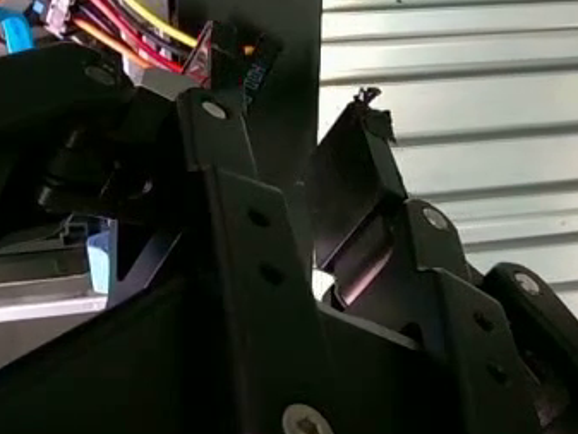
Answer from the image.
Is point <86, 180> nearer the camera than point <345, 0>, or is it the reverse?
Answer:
point <86, 180>
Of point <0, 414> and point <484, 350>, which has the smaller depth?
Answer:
point <0, 414>
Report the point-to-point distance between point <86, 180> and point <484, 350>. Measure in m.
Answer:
0.062
